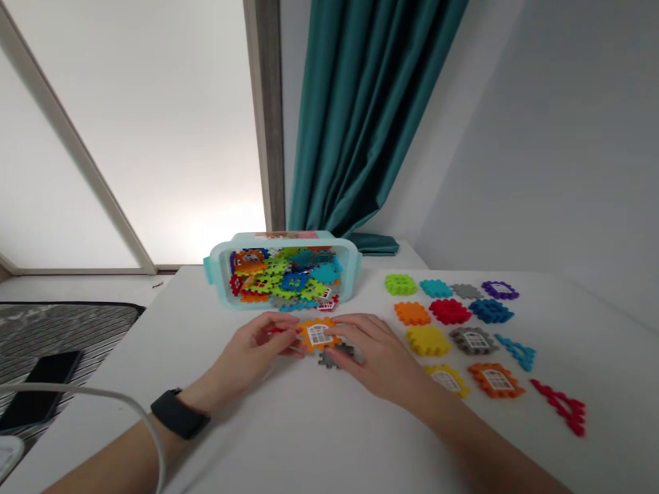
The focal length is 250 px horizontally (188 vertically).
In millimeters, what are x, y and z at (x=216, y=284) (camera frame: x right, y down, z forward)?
(-199, 87, 420)

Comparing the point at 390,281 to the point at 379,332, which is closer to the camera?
the point at 379,332

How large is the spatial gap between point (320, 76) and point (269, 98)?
0.747 ft

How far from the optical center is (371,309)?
0.486m

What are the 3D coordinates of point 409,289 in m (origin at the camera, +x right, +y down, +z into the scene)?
(0.155, 0.112, 0.512)

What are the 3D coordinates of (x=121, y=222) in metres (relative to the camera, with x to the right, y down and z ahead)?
(-1.061, -0.162, 1.180)

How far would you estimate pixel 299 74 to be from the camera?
2.569 ft

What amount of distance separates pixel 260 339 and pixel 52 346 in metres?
0.609

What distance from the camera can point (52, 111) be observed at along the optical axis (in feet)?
2.499

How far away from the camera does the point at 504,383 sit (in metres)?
0.369

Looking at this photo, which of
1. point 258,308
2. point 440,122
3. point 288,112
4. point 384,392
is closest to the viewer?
point 384,392

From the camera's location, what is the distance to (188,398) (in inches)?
9.77

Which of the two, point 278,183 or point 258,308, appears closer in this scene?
point 258,308

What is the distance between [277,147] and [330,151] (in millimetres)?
241

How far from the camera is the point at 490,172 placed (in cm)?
105.3

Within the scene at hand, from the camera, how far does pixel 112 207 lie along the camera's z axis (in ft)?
3.583

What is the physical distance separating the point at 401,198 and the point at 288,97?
26.78 inches

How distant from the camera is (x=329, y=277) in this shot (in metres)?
0.486

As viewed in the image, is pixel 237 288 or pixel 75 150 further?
pixel 75 150

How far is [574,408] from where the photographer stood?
0.357 metres

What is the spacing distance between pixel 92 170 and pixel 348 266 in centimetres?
121.1

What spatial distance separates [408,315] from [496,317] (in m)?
0.157

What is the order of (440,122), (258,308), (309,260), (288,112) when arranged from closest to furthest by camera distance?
(258,308), (309,260), (288,112), (440,122)
